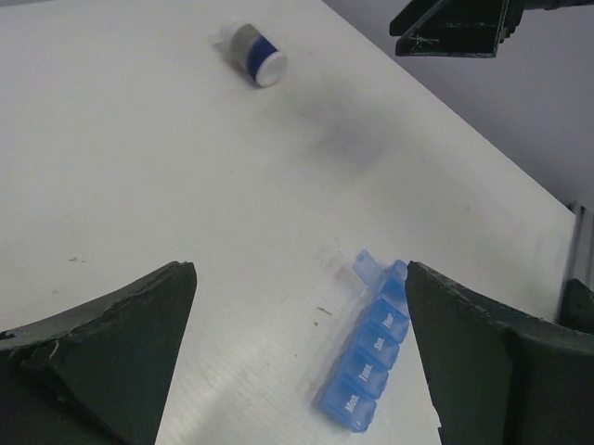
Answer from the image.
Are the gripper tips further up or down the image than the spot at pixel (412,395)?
up

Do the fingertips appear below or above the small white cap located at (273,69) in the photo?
below

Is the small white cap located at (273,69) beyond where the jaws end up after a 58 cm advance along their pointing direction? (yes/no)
no

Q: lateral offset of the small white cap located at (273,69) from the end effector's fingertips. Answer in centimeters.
3.5 cm left

